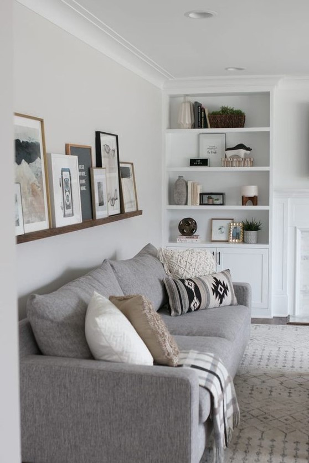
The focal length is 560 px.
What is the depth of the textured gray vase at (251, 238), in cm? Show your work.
Endpoints: (243, 237), (257, 237)
True size ~ 14.8 cm
Size in the image = 257 - 243 = 14 px
Depth = focal length * true size / size in the image = 560 * 14.8 / 14 = 592.0 cm
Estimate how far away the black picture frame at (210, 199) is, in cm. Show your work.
Endpoints: (199, 199), (225, 199)
True size ~ 28.3 cm
Size in the image = 225 - 199 = 26 px
Depth = focal length * true size / size in the image = 560 * 28.3 / 26 = 609.5 cm
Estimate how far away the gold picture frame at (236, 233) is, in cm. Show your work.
Endpoints: (235, 222), (235, 243)
True size ~ 23.3 cm
Size in the image = 243 - 222 = 21 px
Depth = focal length * true size / size in the image = 560 * 23.3 / 21 = 621.3 cm
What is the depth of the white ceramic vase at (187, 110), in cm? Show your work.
Endpoints: (186, 96), (186, 129)
True size ~ 35.6 cm
Size in the image = 129 - 96 = 33 px
Depth = focal length * true size / size in the image = 560 * 35.6 / 33 = 604.1 cm
